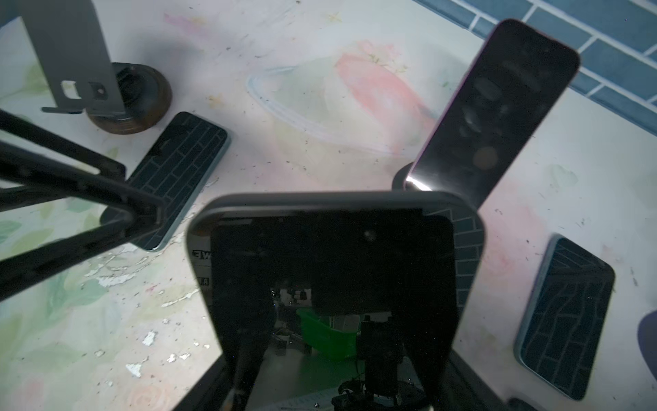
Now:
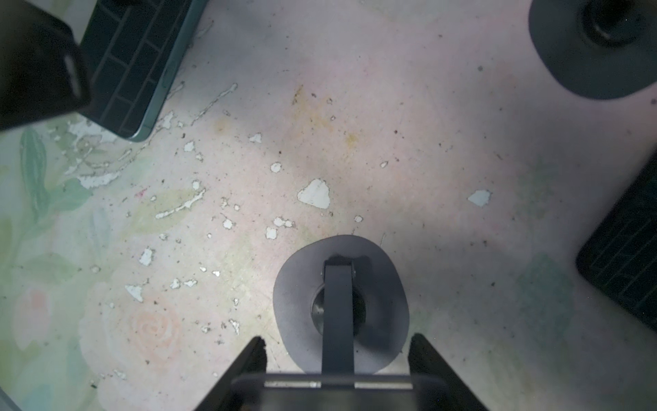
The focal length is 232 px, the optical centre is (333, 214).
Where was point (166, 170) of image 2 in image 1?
[174, 271]
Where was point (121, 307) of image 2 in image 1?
[120, 384]
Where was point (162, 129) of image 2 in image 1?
[174, 243]
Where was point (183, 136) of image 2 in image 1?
[190, 248]
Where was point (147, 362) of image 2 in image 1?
out of view
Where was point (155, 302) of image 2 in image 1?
[152, 376]
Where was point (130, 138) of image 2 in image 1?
[151, 250]
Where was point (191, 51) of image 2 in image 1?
[202, 195]
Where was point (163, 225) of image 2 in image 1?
[167, 312]
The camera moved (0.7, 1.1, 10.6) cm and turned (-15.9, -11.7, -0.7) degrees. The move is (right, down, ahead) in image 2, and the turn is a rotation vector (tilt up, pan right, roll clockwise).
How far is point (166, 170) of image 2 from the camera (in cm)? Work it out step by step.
Same point in image 1: (174, 271)
Lens distortion: small
Without the rotation = (174, 271) rotated by (15.9, 11.7, 0.7) degrees = (239, 201)
Shift in x = 239 - 166 = 73 px
Pixels from centre = 239 - 333 = -94 px
Depth = (focal length × move right - pixels from centre × move ahead) / shift = (232 × 0.7 - (-94) × 10.6) / 73 = (162.4 - (-996.4)) / 73 = 1158.8 / 73 = 15.9 cm
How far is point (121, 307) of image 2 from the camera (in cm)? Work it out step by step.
Same point in image 1: (120, 384)
Lens distortion: small, but non-square pixels can throw off triangulation
Depth by eye ≈ 16.3 cm
